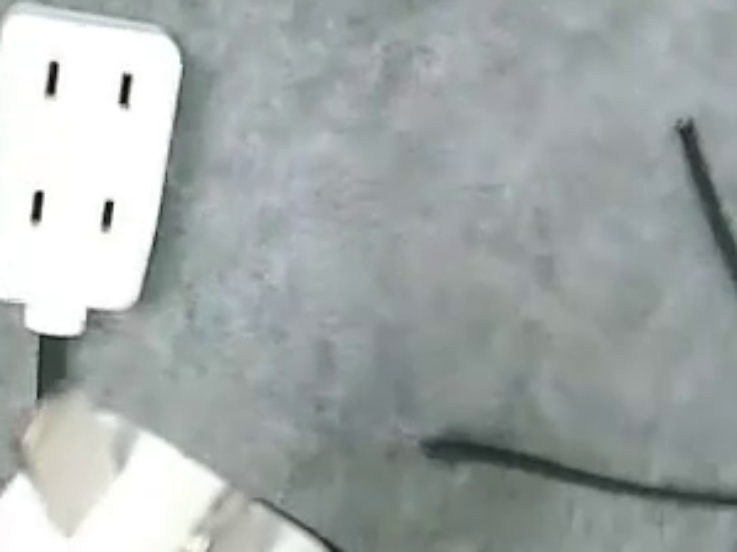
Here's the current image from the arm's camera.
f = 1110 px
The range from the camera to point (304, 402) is 9.1 inches.
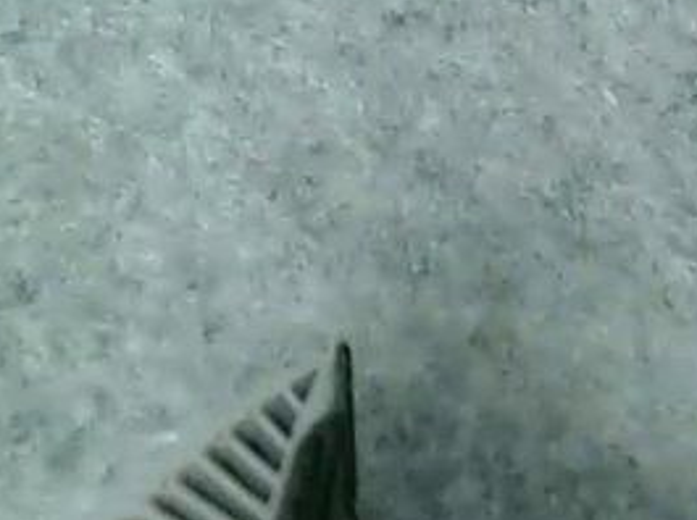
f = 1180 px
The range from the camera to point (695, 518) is 7.5 inches.
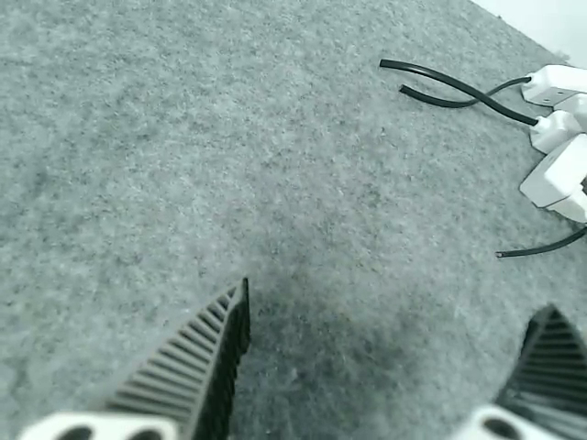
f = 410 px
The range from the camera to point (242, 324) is 4.5 inches.
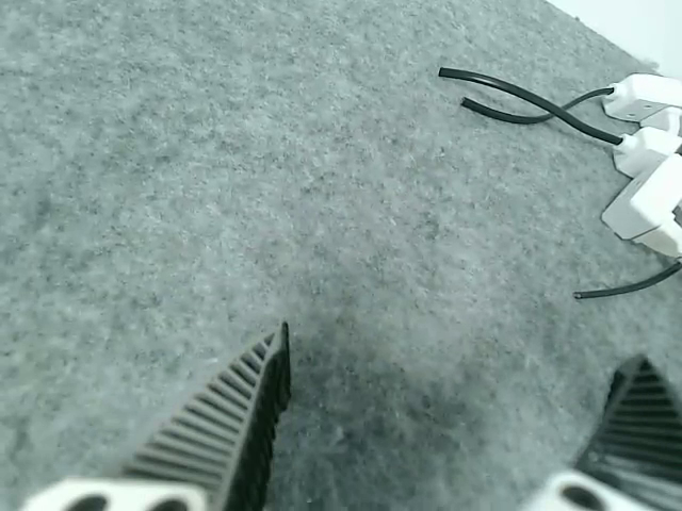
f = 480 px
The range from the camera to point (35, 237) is 6.3 inches.
